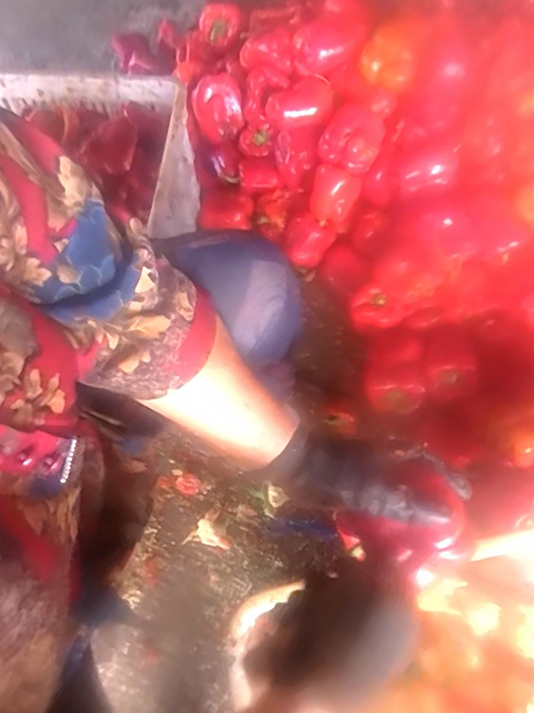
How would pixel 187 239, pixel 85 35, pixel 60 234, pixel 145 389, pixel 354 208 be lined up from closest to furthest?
pixel 60 234, pixel 145 389, pixel 187 239, pixel 354 208, pixel 85 35

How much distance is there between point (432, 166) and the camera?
75.2 cm

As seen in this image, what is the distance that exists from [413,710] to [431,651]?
0.222 ft

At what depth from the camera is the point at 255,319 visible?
38.7 centimetres

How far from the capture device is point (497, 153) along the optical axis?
2.288ft

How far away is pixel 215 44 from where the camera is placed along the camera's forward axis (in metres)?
1.035

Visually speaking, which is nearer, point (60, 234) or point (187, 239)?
point (60, 234)

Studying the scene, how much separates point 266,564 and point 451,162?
2.229 feet

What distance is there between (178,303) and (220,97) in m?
0.725

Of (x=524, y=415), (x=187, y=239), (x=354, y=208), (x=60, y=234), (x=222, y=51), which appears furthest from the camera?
(x=222, y=51)

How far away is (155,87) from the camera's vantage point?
2.339ft

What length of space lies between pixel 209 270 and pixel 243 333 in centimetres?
5.7

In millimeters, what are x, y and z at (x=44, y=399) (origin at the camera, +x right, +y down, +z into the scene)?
(-115, 22, 247)

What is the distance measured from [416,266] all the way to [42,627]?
26.14 inches

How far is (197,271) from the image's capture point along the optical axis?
38.3 cm

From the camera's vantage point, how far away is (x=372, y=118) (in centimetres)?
75.4

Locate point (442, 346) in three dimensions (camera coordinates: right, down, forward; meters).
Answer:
(0.270, -0.016, 0.734)

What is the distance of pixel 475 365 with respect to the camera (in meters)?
0.711

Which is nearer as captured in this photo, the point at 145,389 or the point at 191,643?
the point at 145,389

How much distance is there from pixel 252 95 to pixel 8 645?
89.1cm

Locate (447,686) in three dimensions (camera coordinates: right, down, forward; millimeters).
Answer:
(191, 350, 506)

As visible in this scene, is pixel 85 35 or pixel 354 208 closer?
pixel 354 208

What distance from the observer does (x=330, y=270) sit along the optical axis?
855mm
